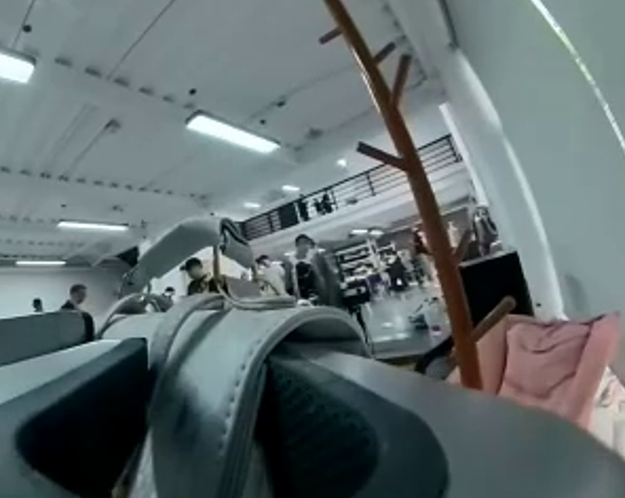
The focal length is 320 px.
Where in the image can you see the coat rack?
[410,176]

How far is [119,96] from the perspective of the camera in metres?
1.867

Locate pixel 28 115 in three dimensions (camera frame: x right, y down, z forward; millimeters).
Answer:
(-2169, -996, 1659)

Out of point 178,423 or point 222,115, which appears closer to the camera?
point 178,423

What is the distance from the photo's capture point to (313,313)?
10.8cm

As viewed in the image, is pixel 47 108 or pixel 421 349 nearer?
pixel 47 108

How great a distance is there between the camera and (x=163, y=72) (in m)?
1.908

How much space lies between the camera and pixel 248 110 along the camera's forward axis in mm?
2826

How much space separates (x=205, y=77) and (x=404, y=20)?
158.9 cm

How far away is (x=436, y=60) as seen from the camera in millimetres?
2384

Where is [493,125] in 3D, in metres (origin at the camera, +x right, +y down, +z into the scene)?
(1.353, -0.815, 2.212)

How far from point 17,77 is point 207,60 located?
4.411 ft

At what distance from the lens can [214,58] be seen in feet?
6.444

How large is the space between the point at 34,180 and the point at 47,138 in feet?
2.816

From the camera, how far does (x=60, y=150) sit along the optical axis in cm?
228.0

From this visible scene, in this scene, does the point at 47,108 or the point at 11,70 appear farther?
the point at 47,108

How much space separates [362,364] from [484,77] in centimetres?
248.1

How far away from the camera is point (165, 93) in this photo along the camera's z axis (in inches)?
84.80
